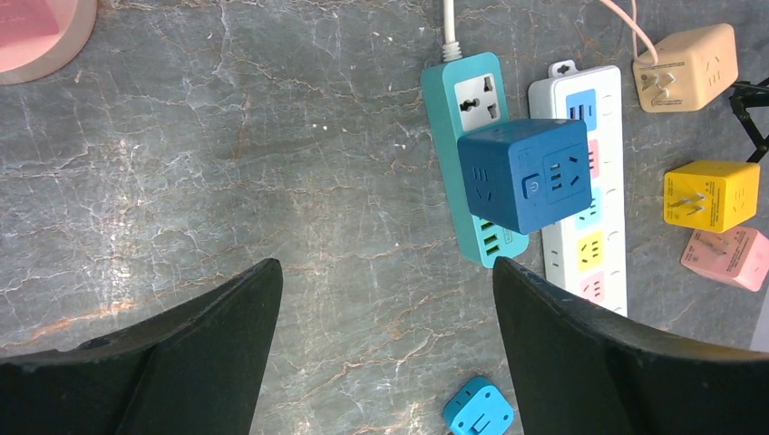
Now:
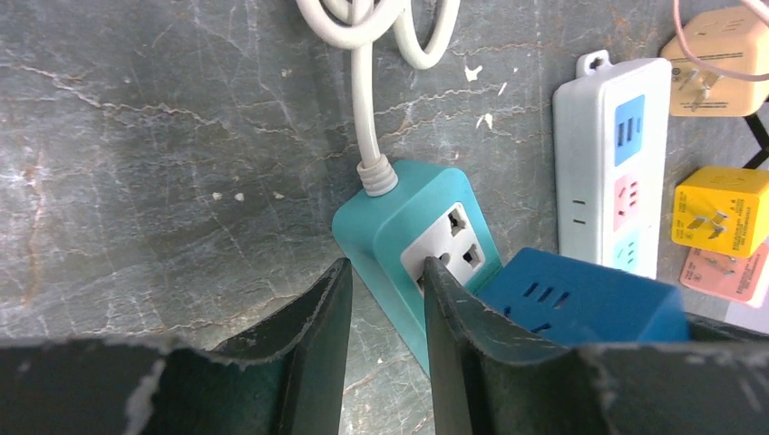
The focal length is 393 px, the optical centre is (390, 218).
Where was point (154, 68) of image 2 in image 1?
[294, 62]
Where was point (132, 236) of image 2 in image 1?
[276, 139]
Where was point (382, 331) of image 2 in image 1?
[399, 224]
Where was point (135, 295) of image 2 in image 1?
[274, 168]
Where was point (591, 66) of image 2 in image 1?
[559, 71]
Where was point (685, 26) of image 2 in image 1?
[656, 43]
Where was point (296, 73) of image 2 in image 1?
[358, 68]
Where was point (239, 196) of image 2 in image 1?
[325, 127]
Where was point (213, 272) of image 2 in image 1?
[309, 164]
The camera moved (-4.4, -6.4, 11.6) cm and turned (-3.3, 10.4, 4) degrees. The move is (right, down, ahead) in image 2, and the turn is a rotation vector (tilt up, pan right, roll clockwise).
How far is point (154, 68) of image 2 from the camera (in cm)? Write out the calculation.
Match in image 1: (294, 62)
Lens distortion: small
Corrected for the turn = (294, 62) rotated by (3.3, -10.4, -4) degrees = (197, 34)
Parallax in x = 197 - 154 = 43 px
Pixels from centre = 197 - 390 = -193 px
Depth = (focal length * move right - pixels from centre * move ahead) / parallax = (393 * (-4.4) - (-193) * 11.6) / 43 = (-1729.2 - (-2238.8)) / 43 = 509.6 / 43 = 11.9 cm
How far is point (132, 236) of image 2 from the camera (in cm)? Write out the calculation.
Match in image 1: (276, 139)
Lens distortion: small
Corrected for the turn = (276, 139) rotated by (3.3, -10.4, -4) degrees = (184, 120)
Parallax in y = 120 - 236 = -116 px
Pixels from centre = 120 - 218 = -98 px
Depth = (focal length * move down - pixels from centre * move ahead) / parallax = (393 * (-6.4) - (-98) * 11.6) / (-116) = (-2515.2 - (-1136.8)) / (-116) = -1378.4 / (-116) = 11.9 cm
